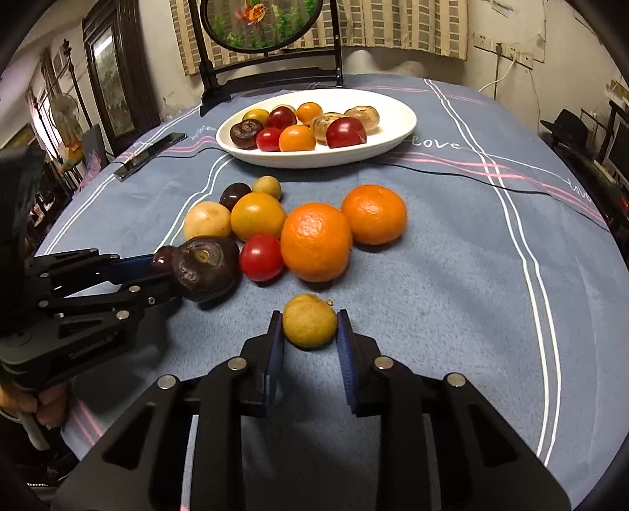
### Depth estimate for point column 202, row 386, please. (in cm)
6.1 centimeters.

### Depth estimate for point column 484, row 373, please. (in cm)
9.5 centimeters.

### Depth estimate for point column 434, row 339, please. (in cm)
11.5 centimeters.

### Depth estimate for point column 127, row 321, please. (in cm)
8.6 centimeters.

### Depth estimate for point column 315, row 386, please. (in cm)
10.8 centimeters.

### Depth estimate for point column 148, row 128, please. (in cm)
116.8 centimeters.

